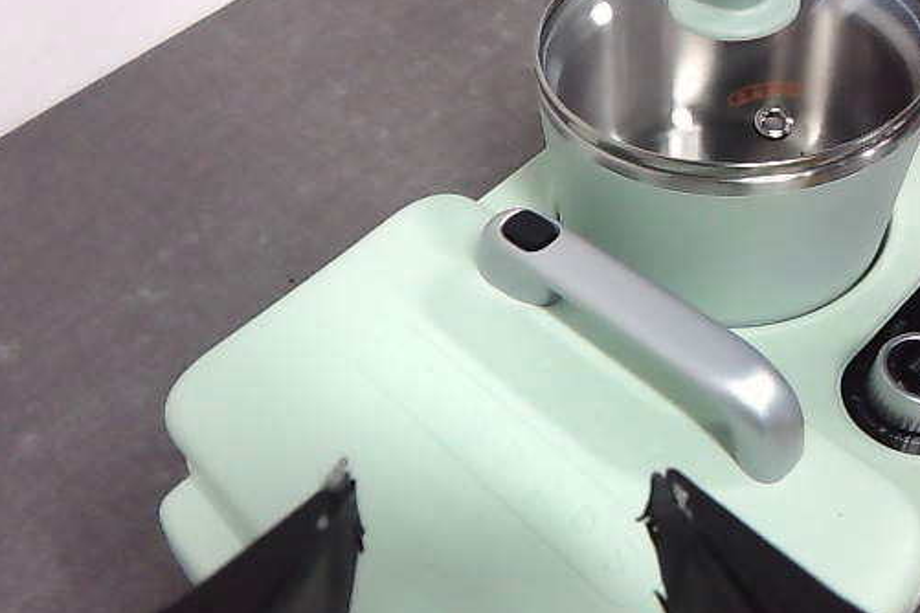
Input: If the robot turns its camera a little to the right, does the lid move toward the middle of the view?
Output: Yes.
Input: Turned a quarter turn clockwise, would the lid sit above the knob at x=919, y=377 in the picture?
Output: Yes.
Input: Using the usual image convention with the origin at the top-left corner, which has a smaller row index: the lid or the knob?
Output: The lid.
Input: If this image were a map with north pointing up, which of the knob or the lid would lie further north?
Output: The lid.
